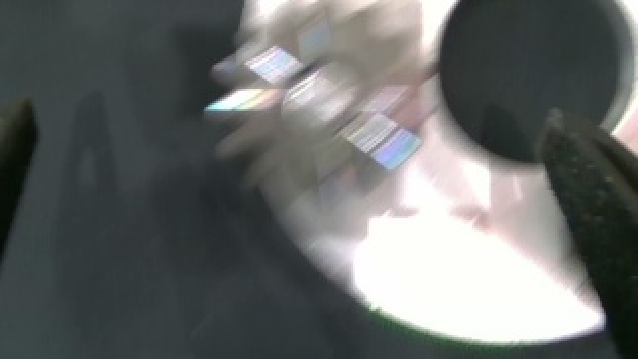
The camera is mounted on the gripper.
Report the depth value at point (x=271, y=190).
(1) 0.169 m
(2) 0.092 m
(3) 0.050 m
(1) 0.169 m
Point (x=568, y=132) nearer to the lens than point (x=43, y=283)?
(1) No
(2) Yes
(2) Yes
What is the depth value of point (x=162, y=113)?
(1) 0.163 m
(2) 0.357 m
(1) 0.163 m
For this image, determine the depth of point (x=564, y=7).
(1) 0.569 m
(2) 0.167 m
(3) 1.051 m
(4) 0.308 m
(2) 0.167 m
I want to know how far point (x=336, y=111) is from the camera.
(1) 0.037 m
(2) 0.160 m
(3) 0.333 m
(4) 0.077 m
(2) 0.160 m
